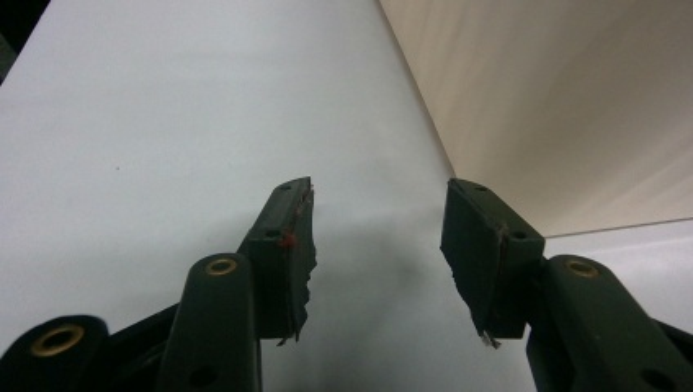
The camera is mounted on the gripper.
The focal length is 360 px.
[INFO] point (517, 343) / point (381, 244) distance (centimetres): 5.2
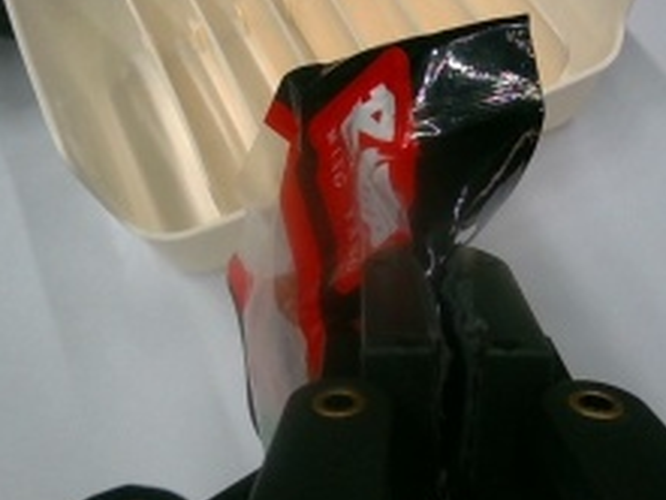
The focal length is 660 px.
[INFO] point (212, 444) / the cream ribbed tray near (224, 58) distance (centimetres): 18.4
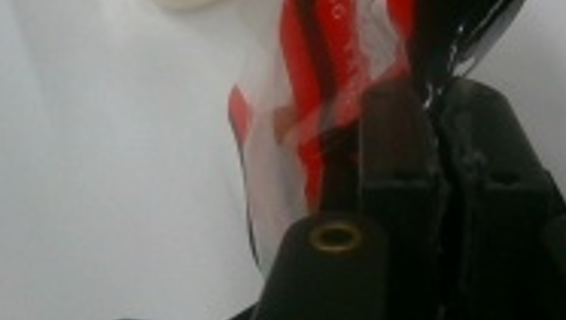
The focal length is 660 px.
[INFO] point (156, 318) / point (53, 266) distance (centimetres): 4.4
